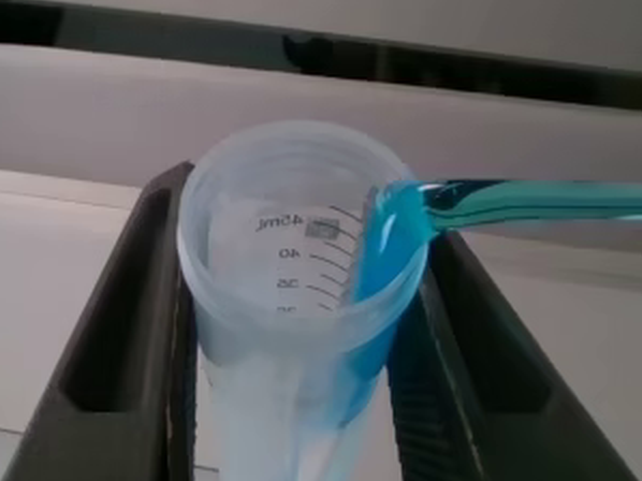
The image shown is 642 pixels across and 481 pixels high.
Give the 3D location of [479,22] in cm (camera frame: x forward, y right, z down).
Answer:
(144.7, 31.4, -44.0)

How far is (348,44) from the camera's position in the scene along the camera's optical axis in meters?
1.44

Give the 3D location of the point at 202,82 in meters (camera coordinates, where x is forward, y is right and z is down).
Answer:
(1.002, -0.175, -0.232)

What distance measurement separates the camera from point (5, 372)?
3.244ft

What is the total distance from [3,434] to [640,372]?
3.013ft

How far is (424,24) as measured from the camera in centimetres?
143.6

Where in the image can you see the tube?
(295, 331)

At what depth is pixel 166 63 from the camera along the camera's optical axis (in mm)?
1013

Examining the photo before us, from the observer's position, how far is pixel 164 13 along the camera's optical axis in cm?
139.9

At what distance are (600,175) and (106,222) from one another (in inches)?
27.29

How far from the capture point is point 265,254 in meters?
0.12

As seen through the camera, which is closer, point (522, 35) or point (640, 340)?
point (640, 340)

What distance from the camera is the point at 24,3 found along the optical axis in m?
1.41

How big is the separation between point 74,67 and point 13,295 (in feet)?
1.16

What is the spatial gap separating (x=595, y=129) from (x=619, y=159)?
0.06 metres

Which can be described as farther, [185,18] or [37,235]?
[185,18]

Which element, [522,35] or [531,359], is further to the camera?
[522,35]

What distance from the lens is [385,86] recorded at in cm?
103.6
